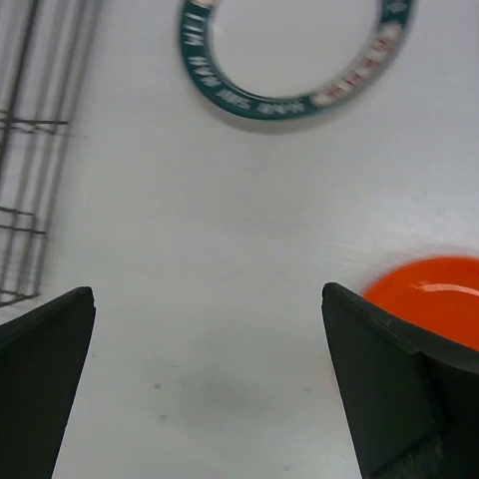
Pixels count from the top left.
> To tow the orange plate at (477, 303) further from the centre of the photo, which side of it should the rope be tied to, left or right?
right
> To move the orange plate at (477, 303) closer to the middle of the picture, which way would it have to go, left or right?
left
